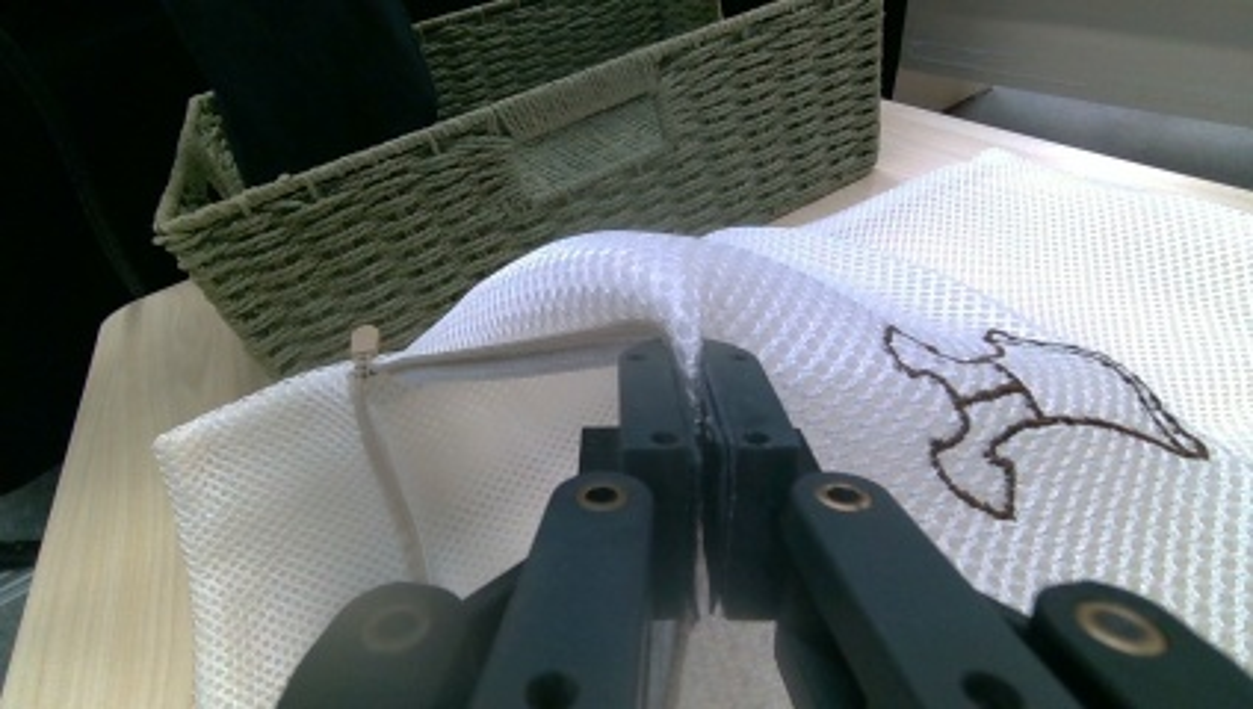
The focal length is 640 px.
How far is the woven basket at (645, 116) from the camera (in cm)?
32.7
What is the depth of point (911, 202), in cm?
36.2
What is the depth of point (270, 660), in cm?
14.7
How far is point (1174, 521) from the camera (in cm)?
15.8
